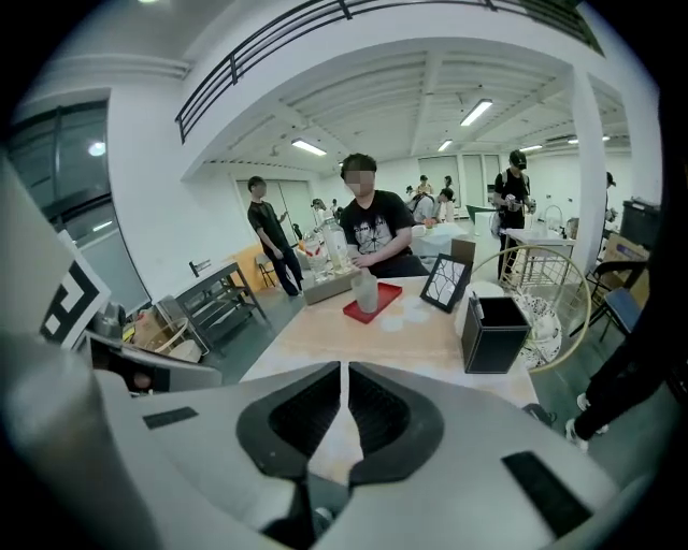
Question: How far off is the spot at (234,270) from whoever took this picture?
Answer: Its depth is about 148.4 cm.

Question: How much is the distance from the spot at (393,332) to the spot at (335,321)?
Answer: approx 17.7 cm

Question: Distance of the red tray at (389,300) from the lens?
Answer: The camera is 49.8 cm from the red tray at (389,300).

Question: How far is the cup at (366,293) from where the picture was taken?
Answer: That's 44.4 cm.

Question: how far is the spot at (447,333) from the cup at (366,293) in real life
Answer: Around 23.0 cm.

Question: Which of the spot at (234,240) and the spot at (335,321) is at the front, depth-wise?
Answer: The closer one is the spot at (335,321).

